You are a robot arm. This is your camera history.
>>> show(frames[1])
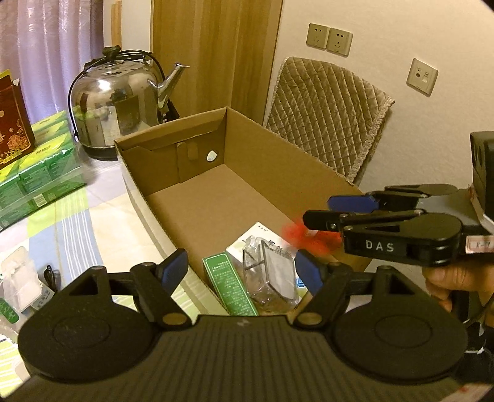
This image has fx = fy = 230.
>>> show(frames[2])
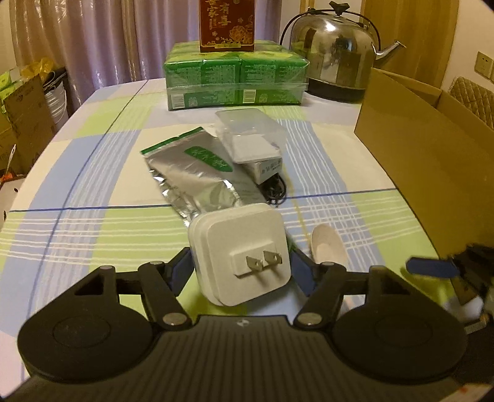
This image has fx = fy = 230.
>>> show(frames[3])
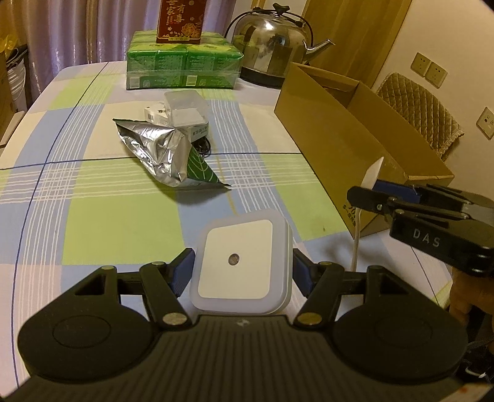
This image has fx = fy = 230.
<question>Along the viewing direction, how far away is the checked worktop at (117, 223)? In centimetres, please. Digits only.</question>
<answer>24.5</answer>
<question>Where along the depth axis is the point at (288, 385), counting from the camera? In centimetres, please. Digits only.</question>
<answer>3.7</answer>
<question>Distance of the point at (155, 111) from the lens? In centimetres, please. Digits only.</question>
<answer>35.3</answer>
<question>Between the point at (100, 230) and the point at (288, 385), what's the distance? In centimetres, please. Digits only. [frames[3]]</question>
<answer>26.3</answer>
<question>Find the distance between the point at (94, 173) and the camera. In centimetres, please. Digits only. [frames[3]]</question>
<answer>28.0</answer>
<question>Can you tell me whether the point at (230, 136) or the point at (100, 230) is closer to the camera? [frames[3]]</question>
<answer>point at (100, 230)</answer>
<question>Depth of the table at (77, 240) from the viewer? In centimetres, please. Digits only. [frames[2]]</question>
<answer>20.1</answer>
